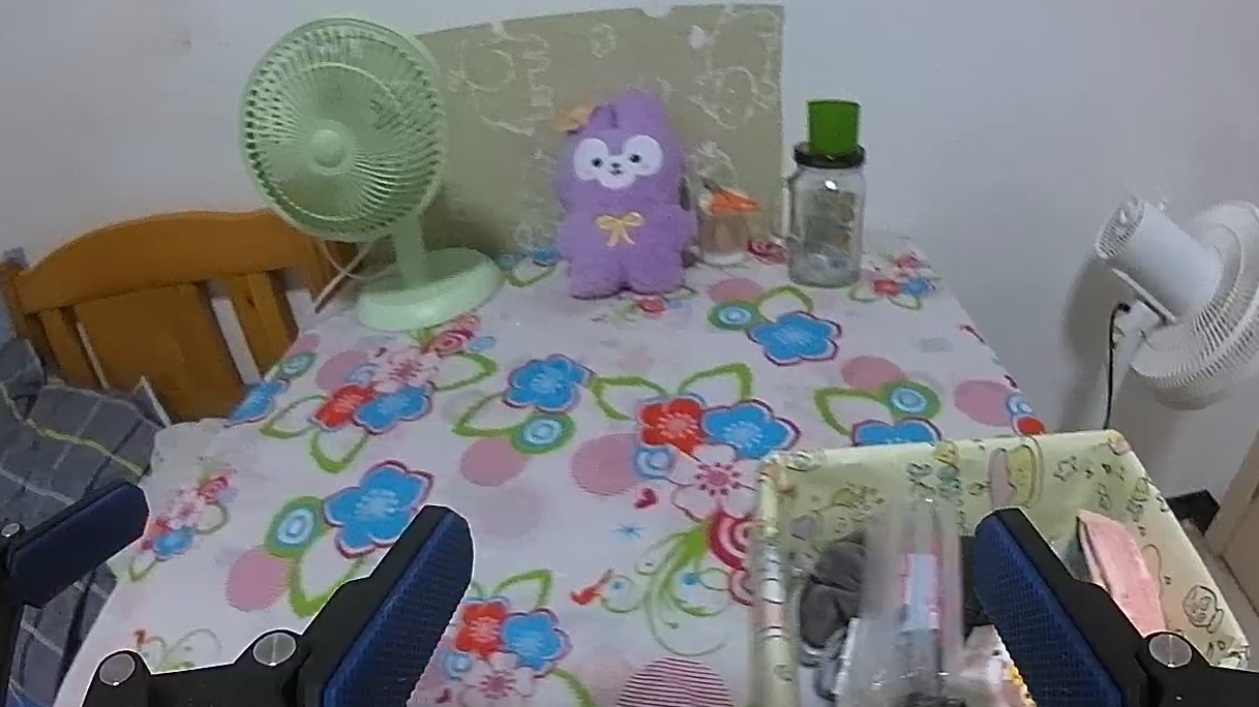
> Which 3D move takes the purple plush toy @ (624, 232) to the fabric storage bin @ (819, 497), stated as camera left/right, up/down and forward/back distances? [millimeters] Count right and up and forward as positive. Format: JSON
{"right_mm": 141, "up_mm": -179, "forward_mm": -322}
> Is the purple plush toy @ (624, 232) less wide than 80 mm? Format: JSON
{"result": false}
